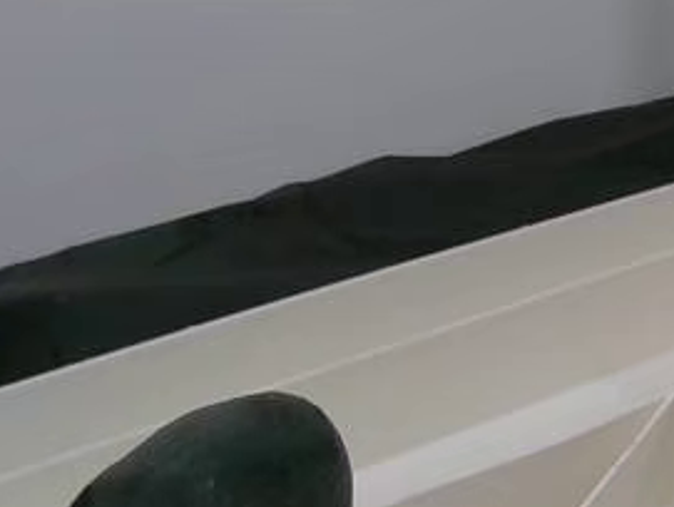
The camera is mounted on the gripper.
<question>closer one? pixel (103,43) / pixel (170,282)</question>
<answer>Pixel (170,282) is closer to the camera.</answer>
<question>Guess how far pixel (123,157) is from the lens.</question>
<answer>0.47 m.</answer>
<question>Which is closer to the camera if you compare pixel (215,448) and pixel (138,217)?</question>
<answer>Pixel (215,448) is nearer.</answer>
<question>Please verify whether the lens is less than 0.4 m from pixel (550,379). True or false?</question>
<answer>True</answer>
